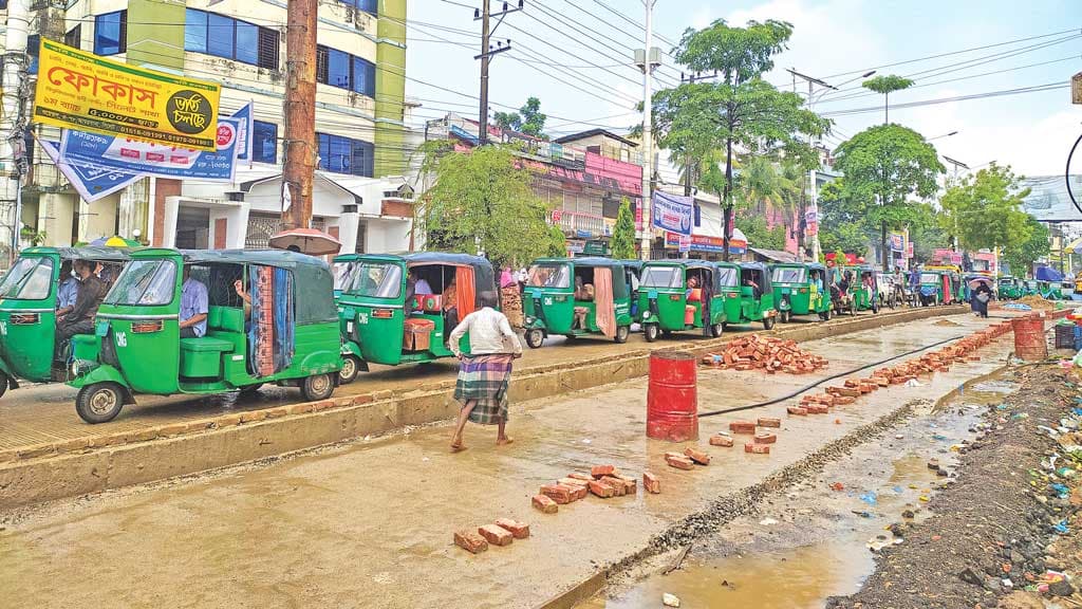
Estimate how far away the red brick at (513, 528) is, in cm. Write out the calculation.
Opposite edges: (495, 523), (530, 533)
True span ≈ 23.9 cm
Span in the image = √((530 − 495)² + (533 − 523)²) = 36 px
Focal length ≈ 710 px
Distance from the camera = focal length × true span / span in the image = 710 × 23.9 / 36 = 471.4 cm
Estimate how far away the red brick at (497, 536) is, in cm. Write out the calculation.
Opposite edges: (478, 526), (511, 543)
True span ≈ 23.7 cm
Span in the image = √((511 − 478)² + (543 − 526)²) = 37 px
Distance from the camera = focal length × true span / span in the image = 710 × 23.7 / 37 = 454.8 cm
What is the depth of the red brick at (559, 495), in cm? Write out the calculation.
Opposite edges: (543, 485), (572, 501)
True span ≈ 25.5 cm
Span in the image = √((572 − 543)² + (501 − 485)²) = 33 px
Distance from the camera = focal length × true span / span in the image = 710 × 25.5 / 33 = 548.6 cm
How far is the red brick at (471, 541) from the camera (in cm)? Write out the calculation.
Opposite edges: (453, 542), (488, 542)
True span ≈ 21.9 cm
Span in the image = 488 − 453 = 35 px
Distance from the camera = focal length × true span / span in the image = 710 × 21.9 / 35 = 444.3 cm
